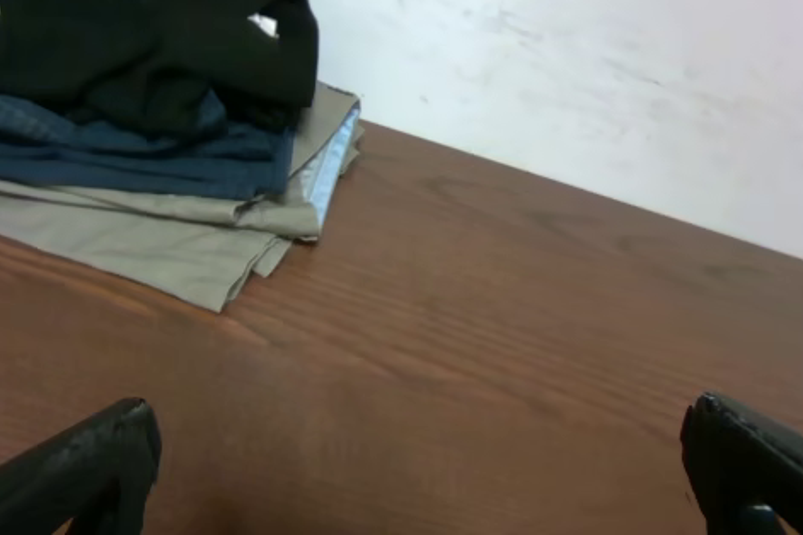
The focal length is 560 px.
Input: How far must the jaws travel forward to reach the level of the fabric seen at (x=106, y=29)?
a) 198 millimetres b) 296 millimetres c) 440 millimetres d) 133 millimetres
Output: b) 296 millimetres
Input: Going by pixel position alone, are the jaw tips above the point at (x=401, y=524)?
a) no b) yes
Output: b) yes
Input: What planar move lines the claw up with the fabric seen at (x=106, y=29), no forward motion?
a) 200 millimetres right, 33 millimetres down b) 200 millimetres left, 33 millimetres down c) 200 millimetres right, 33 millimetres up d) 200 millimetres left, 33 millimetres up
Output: d) 200 millimetres left, 33 millimetres up
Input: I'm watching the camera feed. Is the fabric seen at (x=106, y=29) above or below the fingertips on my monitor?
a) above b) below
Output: a) above
